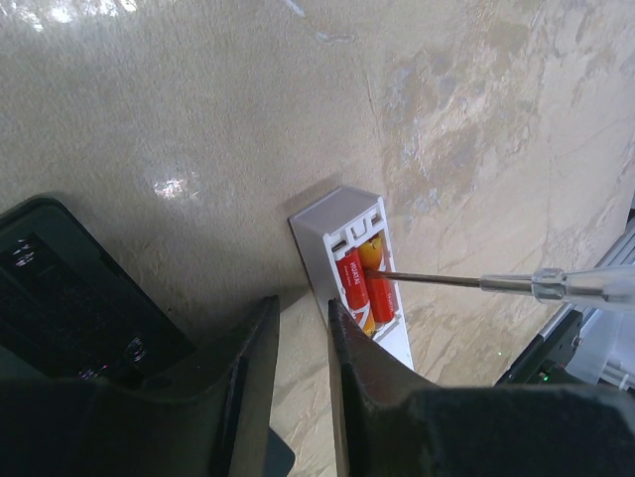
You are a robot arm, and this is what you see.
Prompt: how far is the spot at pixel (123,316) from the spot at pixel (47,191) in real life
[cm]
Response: Just about 3.8 centimetres.

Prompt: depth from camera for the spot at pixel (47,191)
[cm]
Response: It's roughly 9.4 centimetres from the lens.

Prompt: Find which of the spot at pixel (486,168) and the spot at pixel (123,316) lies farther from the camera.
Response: The spot at pixel (486,168) is the farther one.

